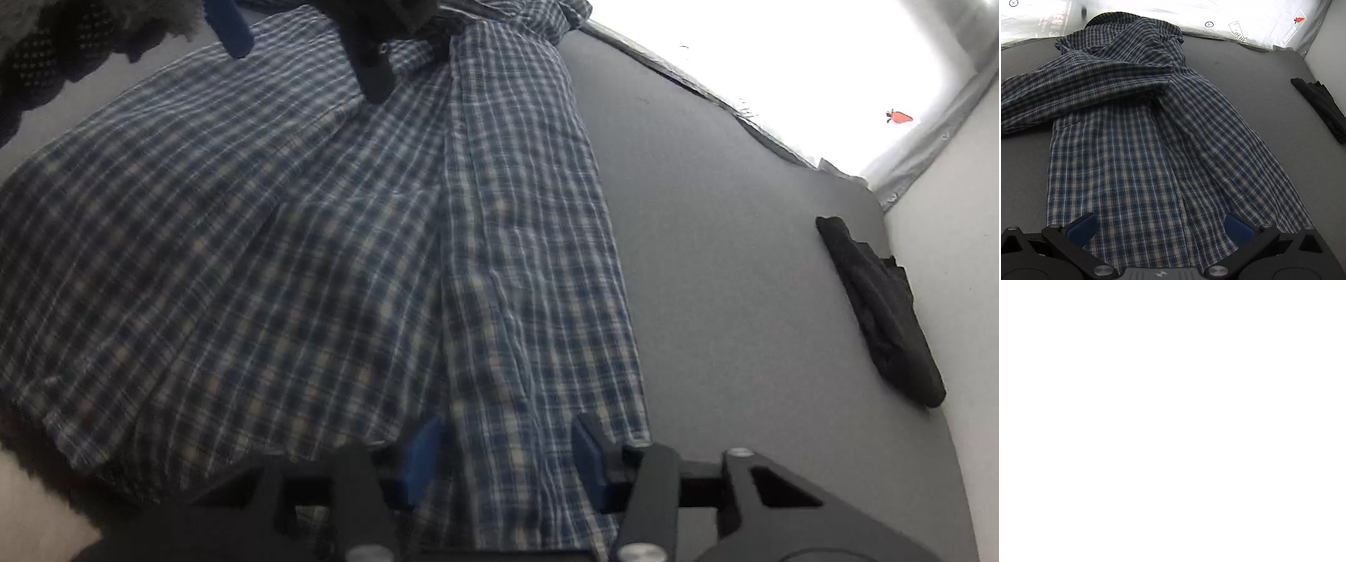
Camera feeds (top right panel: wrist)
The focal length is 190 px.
Say the depth of the blue checked shirt seen at (1130, 140). (in cm) Answer: 21.6 cm.
Between point (1180, 117) and point (1303, 79), which is at greater depth? Answer: Point (1303, 79).
Which of these two is further from the camera: point (1009, 131), point (1260, 252)? Answer: Point (1009, 131).
Please report the distance between the lens and point (1277, 120). (in cm) Answer: 37.2 cm.
distance from camera to point (1239, 271) in cm? Answer: 5.7 cm.
How far is point (1198, 130) from where the picture was taken in cm? Answer: 23.8 cm.
